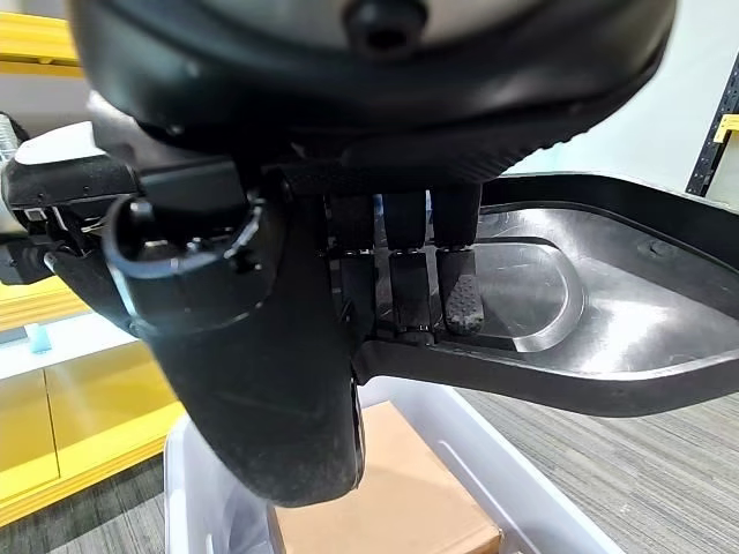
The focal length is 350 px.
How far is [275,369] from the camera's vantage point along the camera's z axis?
2.67 inches

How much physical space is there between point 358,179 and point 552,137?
0.03 m

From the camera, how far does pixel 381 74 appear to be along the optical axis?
0.05 metres

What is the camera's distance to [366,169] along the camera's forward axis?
64mm

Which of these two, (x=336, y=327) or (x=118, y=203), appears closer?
(x=118, y=203)

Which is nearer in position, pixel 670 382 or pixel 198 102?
pixel 198 102

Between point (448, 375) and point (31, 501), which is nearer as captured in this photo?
point (448, 375)

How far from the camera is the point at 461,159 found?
0.201 feet

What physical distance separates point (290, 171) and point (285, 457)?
2.49 inches

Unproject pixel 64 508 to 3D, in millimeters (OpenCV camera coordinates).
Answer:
(-649, 467, 715)

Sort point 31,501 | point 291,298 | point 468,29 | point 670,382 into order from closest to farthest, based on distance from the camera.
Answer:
point 468,29, point 291,298, point 670,382, point 31,501

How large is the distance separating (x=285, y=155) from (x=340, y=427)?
62 mm

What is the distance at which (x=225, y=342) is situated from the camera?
62 mm

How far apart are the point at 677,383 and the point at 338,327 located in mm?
103

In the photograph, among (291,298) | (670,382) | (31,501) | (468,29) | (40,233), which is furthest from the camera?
(31,501)

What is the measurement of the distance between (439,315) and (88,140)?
225mm

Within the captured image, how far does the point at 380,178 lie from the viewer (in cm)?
6.8

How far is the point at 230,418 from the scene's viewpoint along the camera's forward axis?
0.07 meters

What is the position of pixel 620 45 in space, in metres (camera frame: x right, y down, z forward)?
(0.034, -0.033, 0.046)

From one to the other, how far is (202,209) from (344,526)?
514mm

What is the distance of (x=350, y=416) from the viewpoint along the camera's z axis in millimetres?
87

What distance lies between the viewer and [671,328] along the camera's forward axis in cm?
14.3

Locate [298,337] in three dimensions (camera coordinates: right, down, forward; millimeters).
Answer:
(-14, 10, 68)
